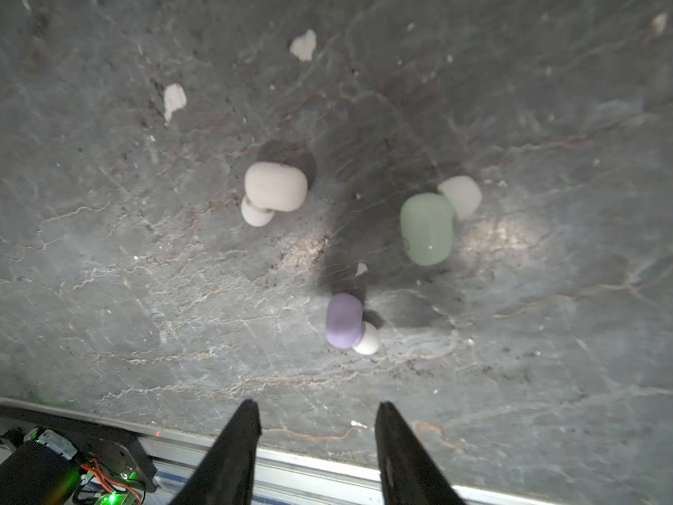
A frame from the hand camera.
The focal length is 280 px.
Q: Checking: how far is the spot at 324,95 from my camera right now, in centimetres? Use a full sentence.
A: From the lens, the spot at 324,95 is about 8.9 cm away.
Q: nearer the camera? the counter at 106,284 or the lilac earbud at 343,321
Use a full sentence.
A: In the comparison between the counter at 106,284 and the lilac earbud at 343,321, the closer to the camera is the lilac earbud.
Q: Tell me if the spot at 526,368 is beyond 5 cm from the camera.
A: Yes
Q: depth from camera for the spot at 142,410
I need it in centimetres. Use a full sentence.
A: Seen from the camera, the spot at 142,410 lies at a depth of 20.4 cm.
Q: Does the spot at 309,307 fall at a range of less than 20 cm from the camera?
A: Yes
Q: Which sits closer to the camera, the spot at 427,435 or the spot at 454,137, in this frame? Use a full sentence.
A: Of the spot at 427,435 and the spot at 454,137, nearest the camera position is the spot at 454,137.
